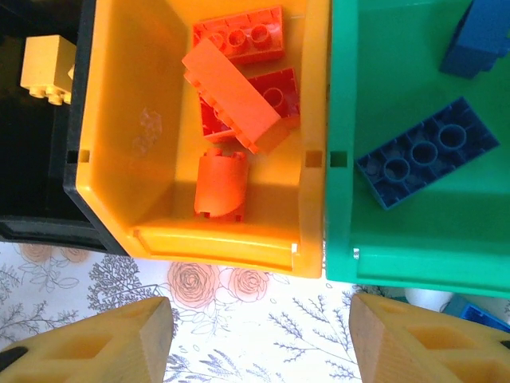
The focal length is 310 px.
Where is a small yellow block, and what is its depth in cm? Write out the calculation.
Pixel: (47, 68)
Endpoints: (44, 97), (52, 35)
Size in the image = √((52 − 44)² + (97 − 35)²) = 63 px
True size ≈ 4.6 cm
Distance from the camera = focal length × true size ÷ size in the image = 310 × 4.6 ÷ 63 = 22.6 cm
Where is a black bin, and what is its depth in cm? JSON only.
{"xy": [32, 167], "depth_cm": 24.5}
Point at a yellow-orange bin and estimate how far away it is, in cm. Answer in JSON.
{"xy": [127, 159], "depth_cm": 17.5}
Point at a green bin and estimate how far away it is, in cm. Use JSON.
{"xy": [398, 231], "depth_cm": 18.3}
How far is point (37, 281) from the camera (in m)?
0.258
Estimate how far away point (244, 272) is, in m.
0.211
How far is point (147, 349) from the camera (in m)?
0.074
